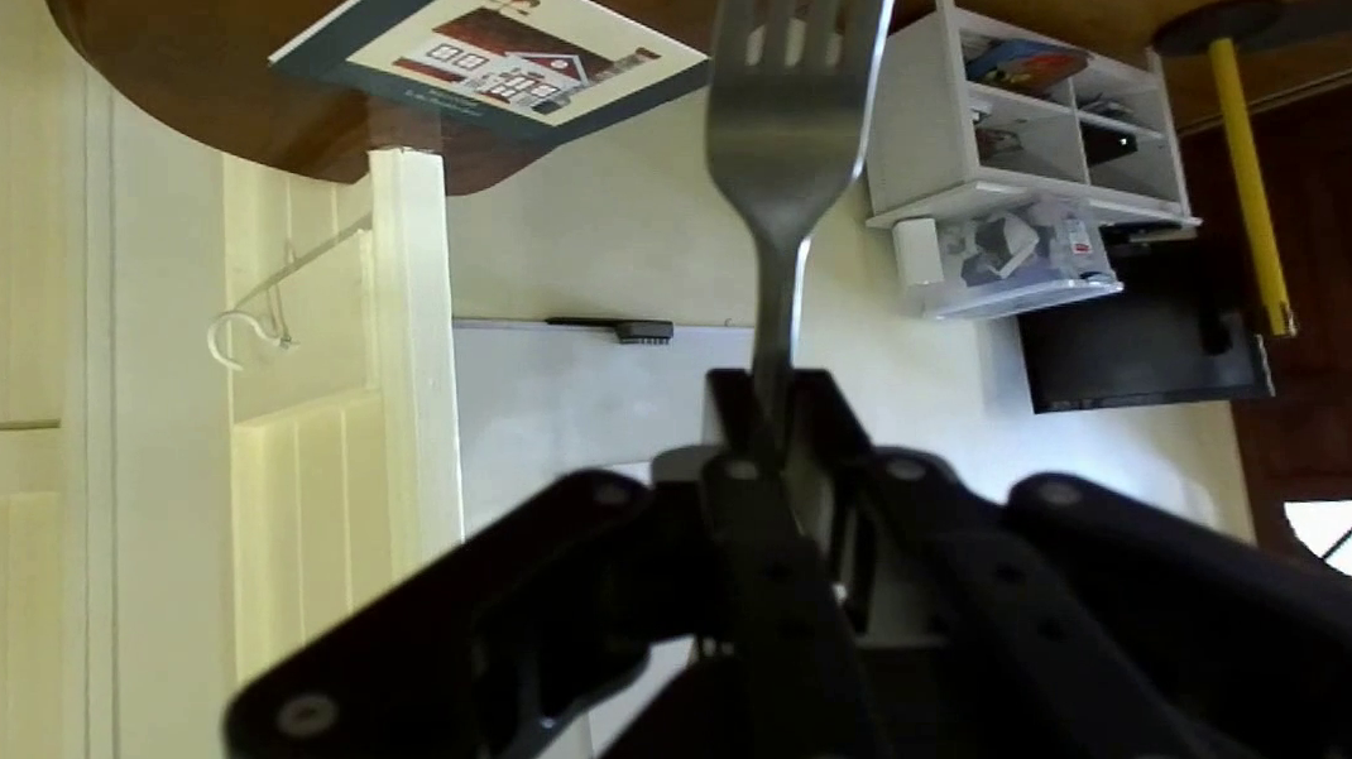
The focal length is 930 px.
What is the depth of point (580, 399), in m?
2.067
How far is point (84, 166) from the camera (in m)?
1.519
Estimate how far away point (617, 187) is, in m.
2.188
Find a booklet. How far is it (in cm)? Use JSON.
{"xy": [460, 39], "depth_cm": 40.4}
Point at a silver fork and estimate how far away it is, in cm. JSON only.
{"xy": [786, 111], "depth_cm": 15.5}
